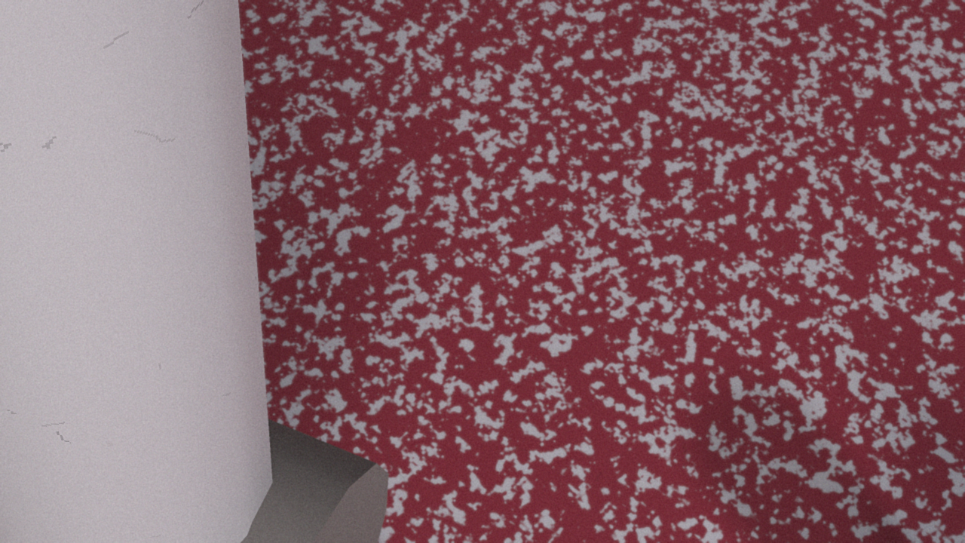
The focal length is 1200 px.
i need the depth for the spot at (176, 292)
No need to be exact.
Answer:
19 cm
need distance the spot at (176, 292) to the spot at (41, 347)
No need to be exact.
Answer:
2 cm
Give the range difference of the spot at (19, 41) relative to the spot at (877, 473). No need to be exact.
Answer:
-38 cm
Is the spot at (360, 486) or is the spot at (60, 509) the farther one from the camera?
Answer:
the spot at (360, 486)
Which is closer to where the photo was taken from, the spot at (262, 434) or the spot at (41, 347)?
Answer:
the spot at (41, 347)
